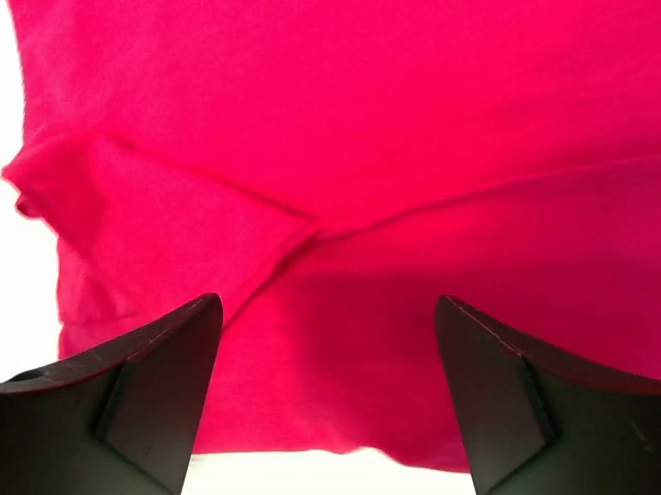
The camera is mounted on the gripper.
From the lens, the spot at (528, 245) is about 5.8 inches away.
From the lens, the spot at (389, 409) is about 6.9 inches away.
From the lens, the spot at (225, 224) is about 7.9 inches away.
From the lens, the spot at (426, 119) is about 6.3 inches away.
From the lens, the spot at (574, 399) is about 2.4 inches away.
